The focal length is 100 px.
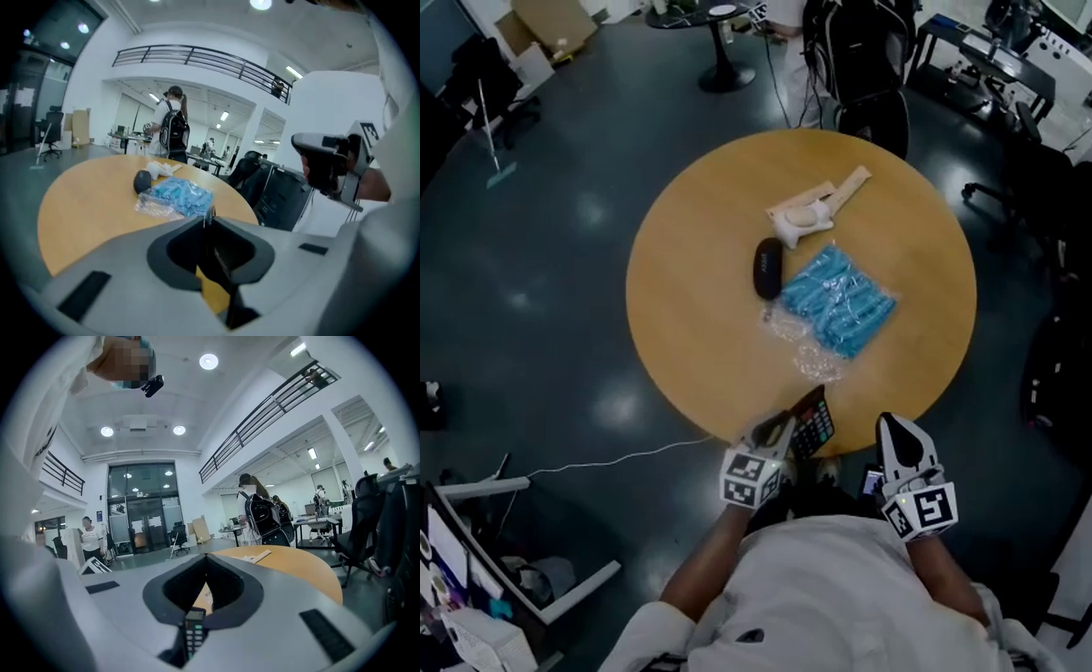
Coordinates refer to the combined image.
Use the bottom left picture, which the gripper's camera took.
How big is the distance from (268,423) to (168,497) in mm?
4489

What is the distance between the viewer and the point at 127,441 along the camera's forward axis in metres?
3.08

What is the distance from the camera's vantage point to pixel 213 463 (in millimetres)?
3967

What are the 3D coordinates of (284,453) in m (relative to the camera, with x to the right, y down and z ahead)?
(2.287, -1.554, 2.437)

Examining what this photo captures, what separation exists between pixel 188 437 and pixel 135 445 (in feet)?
8.04

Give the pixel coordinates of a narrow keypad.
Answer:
[192,632]

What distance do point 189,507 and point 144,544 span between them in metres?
2.55

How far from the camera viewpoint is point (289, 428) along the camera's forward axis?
1363 millimetres

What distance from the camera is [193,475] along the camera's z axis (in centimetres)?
482.6

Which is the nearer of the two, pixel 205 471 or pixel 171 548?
pixel 171 548

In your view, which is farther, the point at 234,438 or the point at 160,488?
the point at 160,488

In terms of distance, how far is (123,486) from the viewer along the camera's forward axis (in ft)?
11.60

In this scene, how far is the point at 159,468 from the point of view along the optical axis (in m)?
4.35

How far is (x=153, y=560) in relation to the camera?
2.71 metres

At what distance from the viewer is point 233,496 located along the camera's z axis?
5.61 metres

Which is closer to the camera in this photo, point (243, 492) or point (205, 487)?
point (243, 492)

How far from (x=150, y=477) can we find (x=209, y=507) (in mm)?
3137

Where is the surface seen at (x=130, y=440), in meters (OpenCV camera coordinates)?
(-3.375, -2.663, 3.093)
